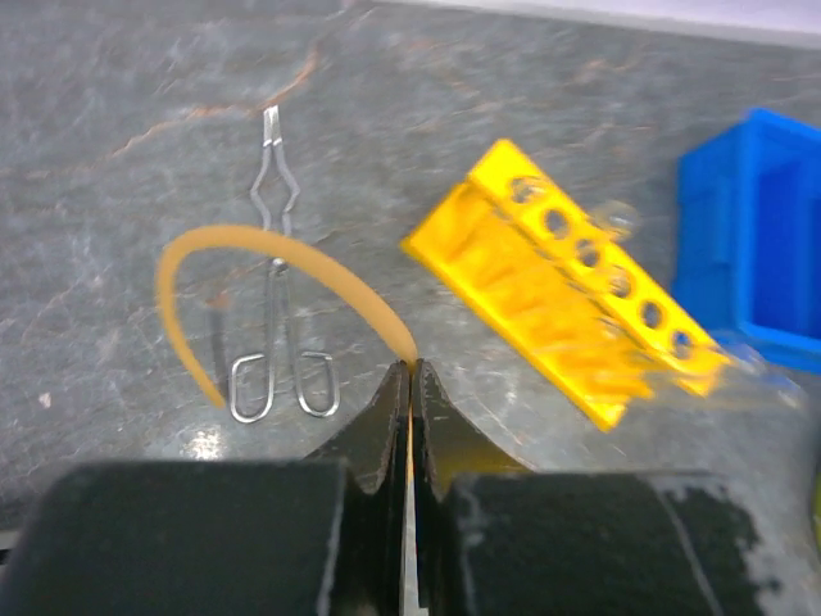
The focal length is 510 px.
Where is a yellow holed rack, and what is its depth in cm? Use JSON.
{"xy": [545, 276], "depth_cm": 36.8}
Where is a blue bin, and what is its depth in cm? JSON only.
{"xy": [748, 272], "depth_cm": 39.2}
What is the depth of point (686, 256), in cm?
46.2
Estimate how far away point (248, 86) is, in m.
0.398
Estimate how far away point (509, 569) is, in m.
0.030
